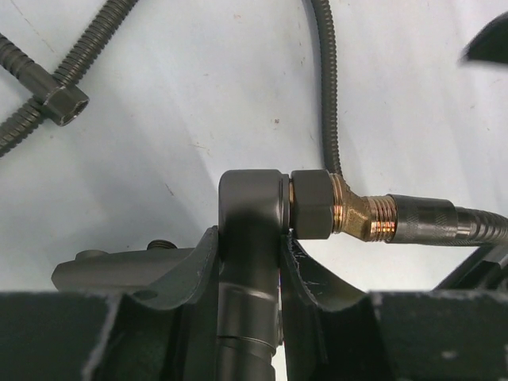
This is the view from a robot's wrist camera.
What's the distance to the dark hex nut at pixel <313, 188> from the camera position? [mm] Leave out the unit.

124

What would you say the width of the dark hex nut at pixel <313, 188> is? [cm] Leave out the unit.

1.6

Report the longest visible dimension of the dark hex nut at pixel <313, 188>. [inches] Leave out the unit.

1.1

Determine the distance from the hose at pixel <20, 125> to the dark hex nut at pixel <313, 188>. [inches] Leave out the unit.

6.8

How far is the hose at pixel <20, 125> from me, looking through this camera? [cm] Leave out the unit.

17.8

